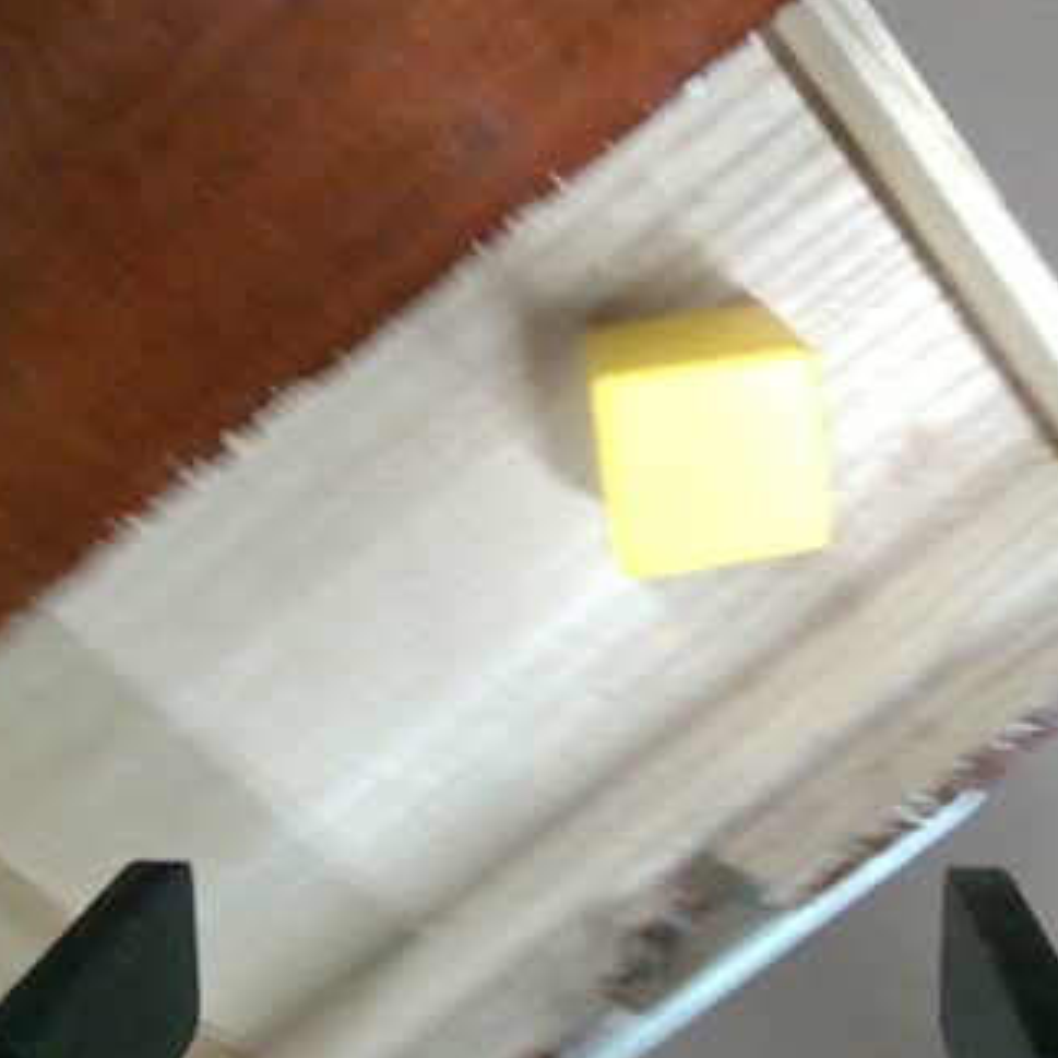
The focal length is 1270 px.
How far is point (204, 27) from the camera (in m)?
0.21
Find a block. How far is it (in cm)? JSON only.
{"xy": [705, 440], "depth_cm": 28.1}
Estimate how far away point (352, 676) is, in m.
0.34
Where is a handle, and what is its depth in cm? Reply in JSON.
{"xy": [764, 944], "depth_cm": 30.9}
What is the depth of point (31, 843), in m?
0.34
